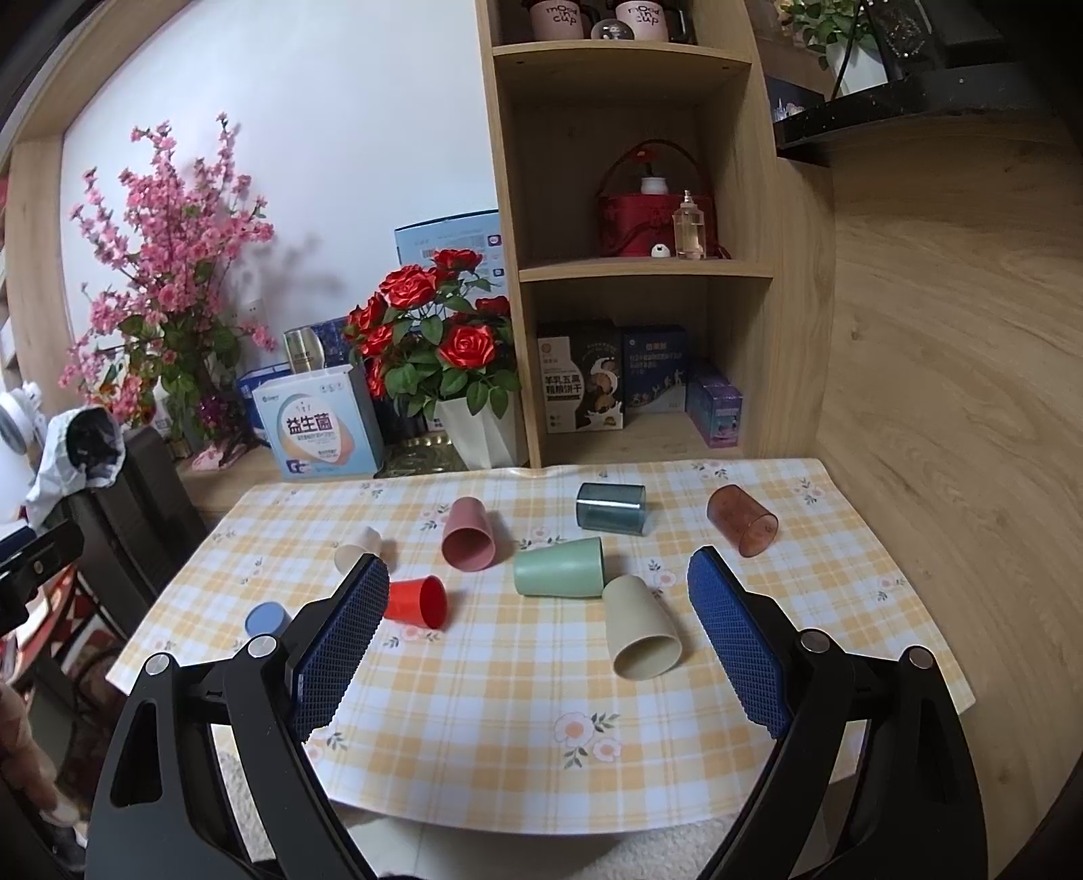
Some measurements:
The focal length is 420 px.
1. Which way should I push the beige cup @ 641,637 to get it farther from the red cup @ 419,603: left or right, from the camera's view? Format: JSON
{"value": "right"}
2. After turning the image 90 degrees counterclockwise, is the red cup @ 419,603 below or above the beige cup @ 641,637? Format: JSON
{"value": "below"}
